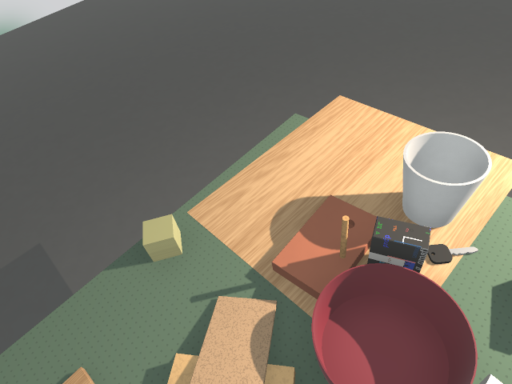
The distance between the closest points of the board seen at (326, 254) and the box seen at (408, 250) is 0.5 cm.
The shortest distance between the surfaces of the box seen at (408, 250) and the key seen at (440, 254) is 1.7 cm.
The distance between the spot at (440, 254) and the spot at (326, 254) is 12.9 cm.
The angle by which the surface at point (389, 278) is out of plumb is 7°.
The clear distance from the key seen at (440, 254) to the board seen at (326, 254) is 5.3 cm.
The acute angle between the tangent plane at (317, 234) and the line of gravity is 90°.
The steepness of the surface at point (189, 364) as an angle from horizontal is 0°.
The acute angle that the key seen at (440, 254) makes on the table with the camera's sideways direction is 2°.
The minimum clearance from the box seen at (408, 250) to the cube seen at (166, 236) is 22.5 cm.
